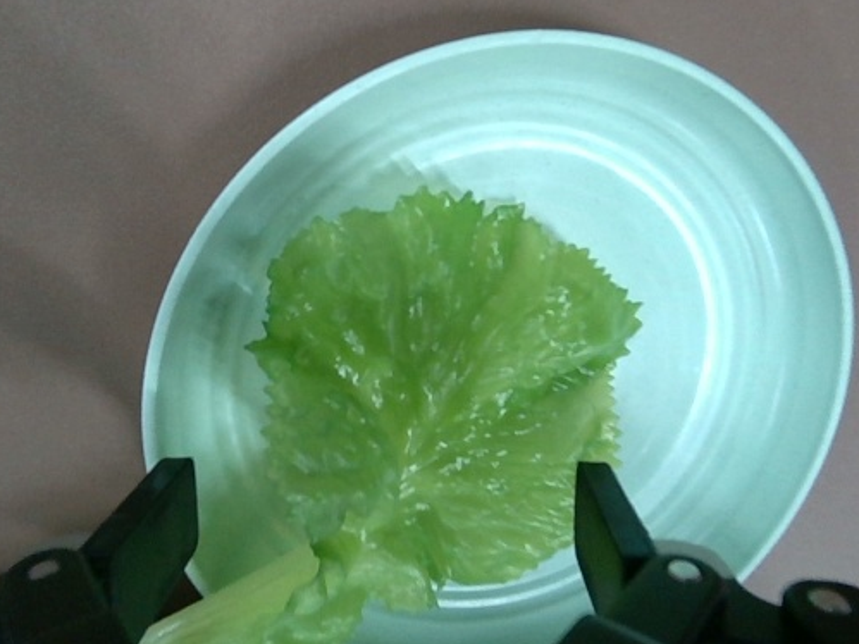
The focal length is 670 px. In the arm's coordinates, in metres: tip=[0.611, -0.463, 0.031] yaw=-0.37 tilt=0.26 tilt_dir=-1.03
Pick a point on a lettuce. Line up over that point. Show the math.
Lettuce: at (431, 390)
Where the gripper would land: (385, 500)
Error right in the image ≈ 0.012 m
Error up in the image ≈ 0.030 m
Image right, in the arm's axes = (cos(yaw), sin(yaw)) = (cos(-0.37), sin(-0.37)) = (0.932, -0.362)
Image up, in the arm's axes = (-sin(yaw), cos(yaw)) = (0.362, 0.932)
Move = error right · image right + error up · image up = 0.012 · (0.932, -0.362) + 0.030 · (0.362, 0.932) = (0.022, 0.024) m
New position = tip + move = (0.611, -0.463) + (0.022, 0.024) = (0.633, -0.439) m
Length of the move = √(0.022² + 0.024²) = 0.033 m
Lined up before the move (within 0.02 m)? 0.033 ≥ 0.02, so no
